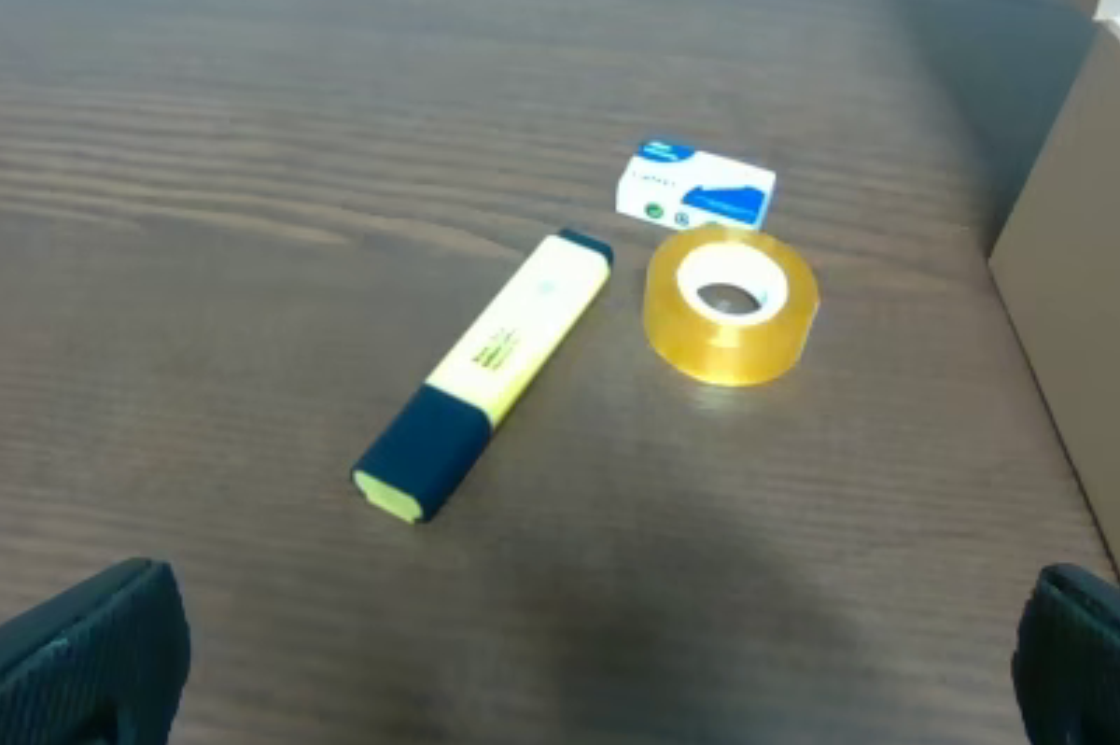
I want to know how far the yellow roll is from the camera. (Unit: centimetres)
28.1 cm
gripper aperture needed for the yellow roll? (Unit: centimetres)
5.2 cm
